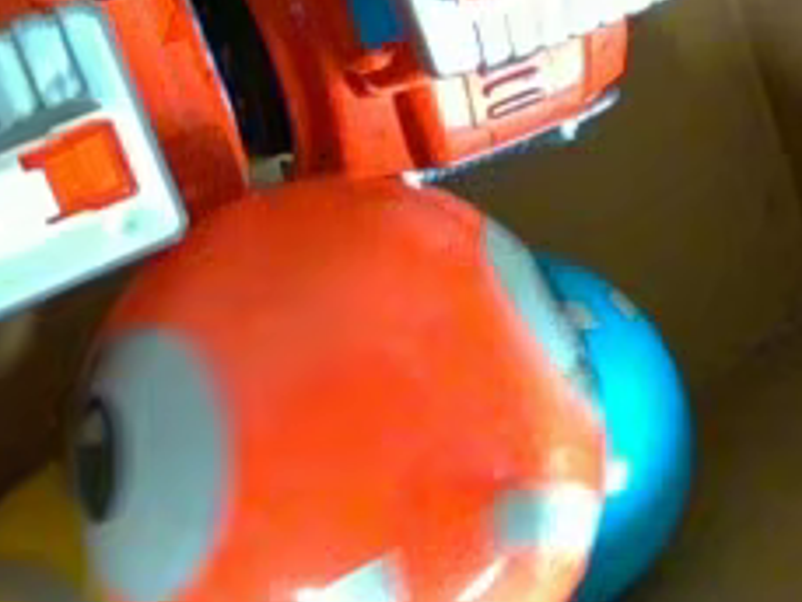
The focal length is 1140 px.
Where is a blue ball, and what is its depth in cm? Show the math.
Position in the image: (628, 358)
Edges: (612, 287), (632, 584)
Apparent size = √((632 − 612)² + (584 − 287)²) = 298 px
Real size ≈ 4.6 cm
Depth = focal length × real size ÷ apparent size = 1140 × 4.6 ÷ 298 = 17.6 cm
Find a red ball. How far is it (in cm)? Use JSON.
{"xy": [337, 456], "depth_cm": 10.9}
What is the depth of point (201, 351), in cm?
11.5
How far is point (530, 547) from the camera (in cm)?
11.1
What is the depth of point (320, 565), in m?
0.109
